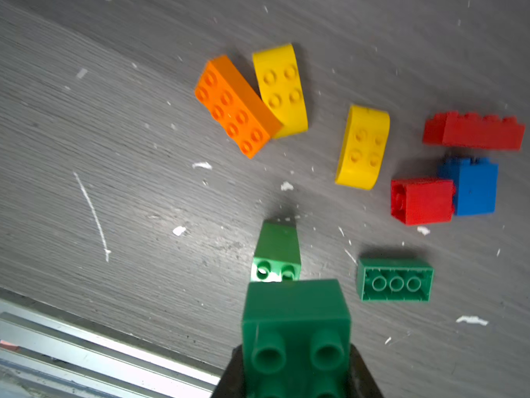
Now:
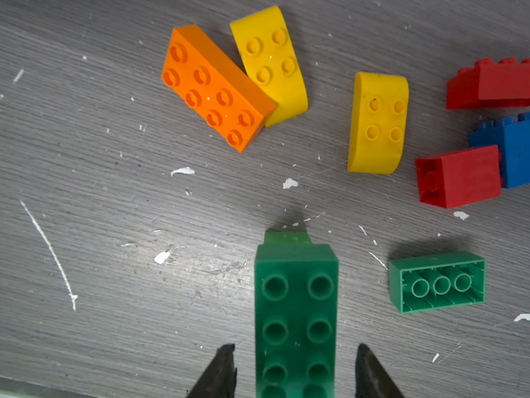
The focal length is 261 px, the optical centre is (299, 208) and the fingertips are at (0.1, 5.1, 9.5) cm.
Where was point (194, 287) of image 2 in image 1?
[202, 257]
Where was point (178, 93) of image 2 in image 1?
[206, 107]
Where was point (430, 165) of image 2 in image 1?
[400, 188]
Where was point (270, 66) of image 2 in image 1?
[280, 95]
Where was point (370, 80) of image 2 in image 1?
[360, 114]
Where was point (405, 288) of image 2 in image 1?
[367, 282]
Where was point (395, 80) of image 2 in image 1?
[380, 116]
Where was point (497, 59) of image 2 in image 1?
[463, 112]
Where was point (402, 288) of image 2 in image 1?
[364, 281]
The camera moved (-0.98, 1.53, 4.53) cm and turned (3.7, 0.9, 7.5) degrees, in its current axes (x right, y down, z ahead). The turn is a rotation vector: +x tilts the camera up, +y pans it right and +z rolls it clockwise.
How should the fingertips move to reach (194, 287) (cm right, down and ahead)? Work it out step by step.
In image 1: (202, 257)
Lens distortion: small, but non-square pixels can throw off triangulation
Estimated depth ≈ 19.4 cm
Right of the camera ≈ -7.8 cm
Down from the camera ≈ 5.5 cm
From the fingertips = (right, down, depth) - fingertips = (-7.8, 5.5, 19.4) - (0.1, 5.1, 9.5) = (-7.9, 0.4, 9.9) cm
Would the fingertips close on that exact spot? no
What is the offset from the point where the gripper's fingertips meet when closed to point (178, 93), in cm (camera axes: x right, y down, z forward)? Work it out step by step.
In image 1: (206, 107)
Lens distortion: small
With the camera's turn undone = (206, 107) rotated by (-3.7, -0.9, -7.5) degrees = (192, 138)
Shift in y = 138 - 93 = 45 px
Pixels from centre = 138 - 208 = -70 px
Depth = (focal length * move down - pixels from centre * move ahead) / shift = (261 * 1.53 - (-70) * 4.53) / 45 = (399.33 - (-317.1)) / 45 = 716.43 / 45 = 15.9 cm
Right of the camera ≈ -7.4 cm
Down from the camera ≈ -6.5 cm
From the fingertips = (right, down, depth) - fingertips = (-7.4, -6.5, 15.9) - (0.1, 5.1, 9.5) = (-7.5, -11.6, 6.4) cm
Would the fingertips close on that exact spot? no
